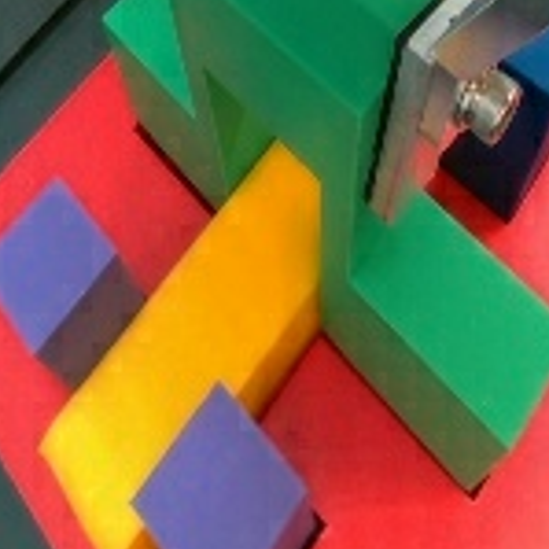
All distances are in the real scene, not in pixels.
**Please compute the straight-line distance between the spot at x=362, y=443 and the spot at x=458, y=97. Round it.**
0.11 meters

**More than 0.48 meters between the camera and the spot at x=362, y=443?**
No

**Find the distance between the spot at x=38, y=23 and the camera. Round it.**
0.32 meters

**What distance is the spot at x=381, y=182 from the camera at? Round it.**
0.13 meters

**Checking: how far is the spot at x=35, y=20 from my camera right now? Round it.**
0.32 meters

